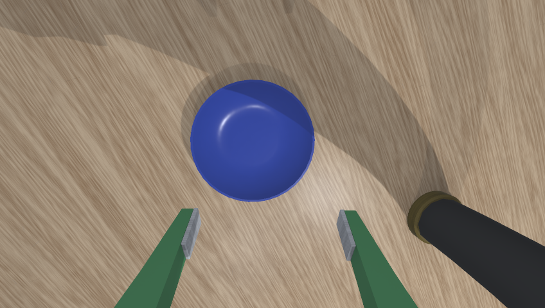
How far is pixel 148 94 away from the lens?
311mm

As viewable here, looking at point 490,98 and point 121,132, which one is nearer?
point 121,132

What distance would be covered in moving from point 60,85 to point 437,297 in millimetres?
697

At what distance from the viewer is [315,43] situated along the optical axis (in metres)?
0.322

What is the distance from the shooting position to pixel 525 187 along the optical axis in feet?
1.368

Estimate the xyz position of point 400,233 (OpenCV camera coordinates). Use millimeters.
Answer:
(221, 137, 406)

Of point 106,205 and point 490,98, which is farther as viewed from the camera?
point 490,98

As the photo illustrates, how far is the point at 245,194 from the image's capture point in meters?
0.332

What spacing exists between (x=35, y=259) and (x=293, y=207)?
38.2 cm

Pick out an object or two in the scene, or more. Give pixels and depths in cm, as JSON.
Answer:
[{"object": "bowl", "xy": [252, 140], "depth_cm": 33.7}]

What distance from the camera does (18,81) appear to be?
29.0 cm

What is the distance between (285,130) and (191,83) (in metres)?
0.142

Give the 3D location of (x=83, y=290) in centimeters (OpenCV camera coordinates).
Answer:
(-28.7, 20.9, 36.0)

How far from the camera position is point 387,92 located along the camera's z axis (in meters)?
0.350

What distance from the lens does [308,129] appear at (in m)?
0.320

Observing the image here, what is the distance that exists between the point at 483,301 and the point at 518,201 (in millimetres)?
212

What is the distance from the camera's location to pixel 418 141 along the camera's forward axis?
0.373m

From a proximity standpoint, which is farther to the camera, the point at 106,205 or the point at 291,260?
the point at 291,260
